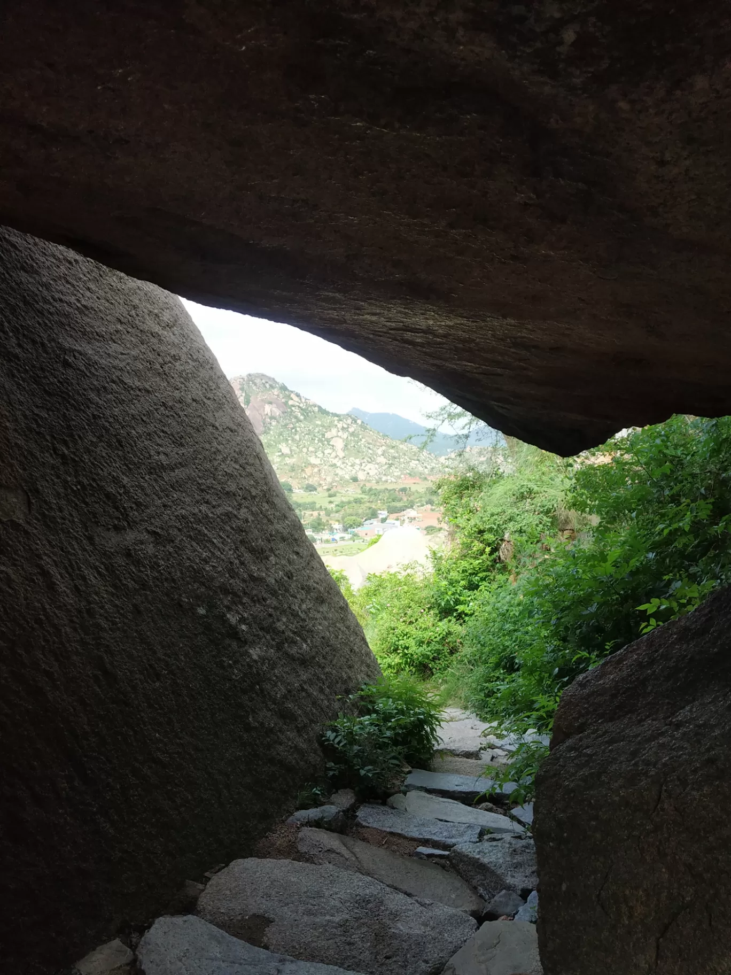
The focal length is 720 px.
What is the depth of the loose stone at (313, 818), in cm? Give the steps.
Edges: (289, 817), (346, 825)
Physical size ≈ 32.1 cm
Apparent size = √((346 − 289)² + (825 − 817)²) = 58 px
Depth = focal length × physical size ÷ apparent size = 720 × 32.1 ÷ 58 = 398.5 cm
